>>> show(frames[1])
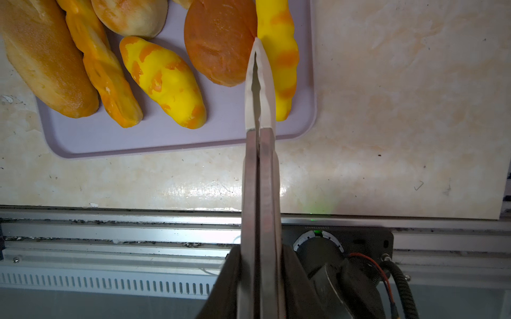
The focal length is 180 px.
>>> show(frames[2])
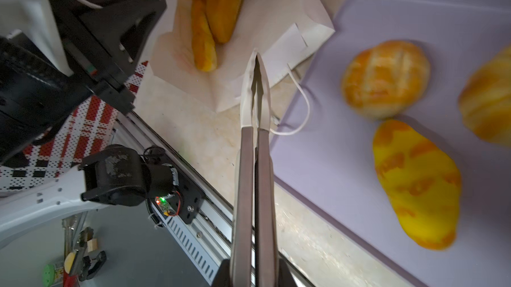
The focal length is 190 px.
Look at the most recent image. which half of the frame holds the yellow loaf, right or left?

right

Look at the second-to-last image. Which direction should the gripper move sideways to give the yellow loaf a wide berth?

right

